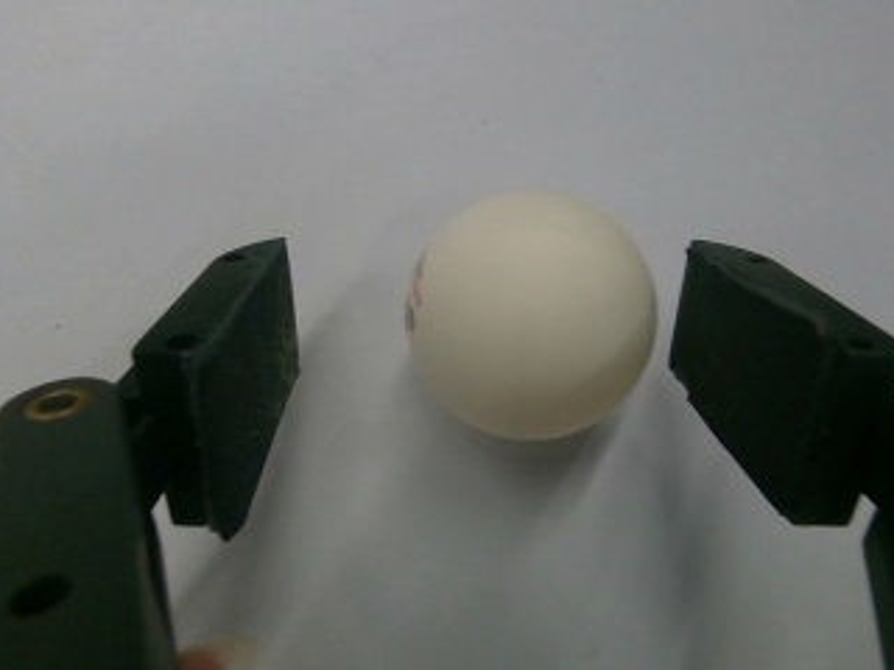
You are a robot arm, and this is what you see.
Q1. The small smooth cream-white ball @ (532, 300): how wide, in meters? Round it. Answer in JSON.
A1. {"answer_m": 0.04}

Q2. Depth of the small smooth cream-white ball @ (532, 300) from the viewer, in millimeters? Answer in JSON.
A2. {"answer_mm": 79}

